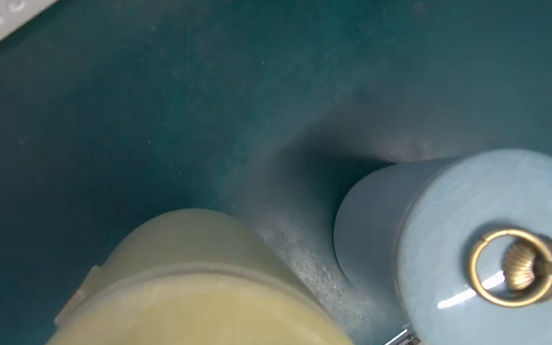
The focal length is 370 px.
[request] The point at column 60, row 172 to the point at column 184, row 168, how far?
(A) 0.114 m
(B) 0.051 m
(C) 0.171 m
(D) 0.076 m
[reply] (D) 0.076 m
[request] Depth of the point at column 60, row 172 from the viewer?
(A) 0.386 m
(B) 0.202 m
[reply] (B) 0.202 m
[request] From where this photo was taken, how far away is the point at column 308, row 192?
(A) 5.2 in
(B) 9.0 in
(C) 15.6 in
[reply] (B) 9.0 in
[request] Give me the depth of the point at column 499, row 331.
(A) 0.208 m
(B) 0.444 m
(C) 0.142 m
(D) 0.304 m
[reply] (C) 0.142 m
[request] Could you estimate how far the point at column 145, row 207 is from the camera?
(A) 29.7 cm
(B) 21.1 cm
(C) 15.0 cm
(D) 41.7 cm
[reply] (B) 21.1 cm
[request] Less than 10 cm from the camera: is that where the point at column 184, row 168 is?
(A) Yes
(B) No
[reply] (B) No
